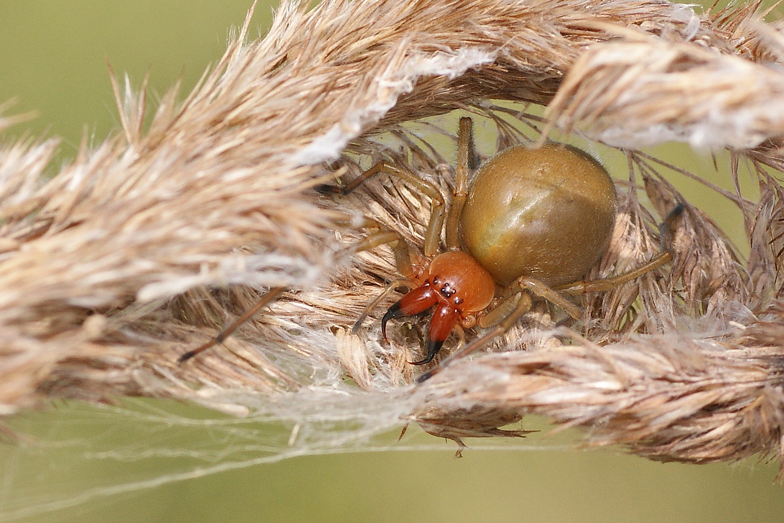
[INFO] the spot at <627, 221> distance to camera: 0.064 m.
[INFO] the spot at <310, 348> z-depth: 0.056 m.
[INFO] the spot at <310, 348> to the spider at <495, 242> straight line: 0.015 m.
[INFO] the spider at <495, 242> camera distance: 0.064 m.
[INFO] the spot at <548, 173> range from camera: 0.062 m.
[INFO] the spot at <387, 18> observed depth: 0.054 m.
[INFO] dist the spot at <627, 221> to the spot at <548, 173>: 0.006 m.
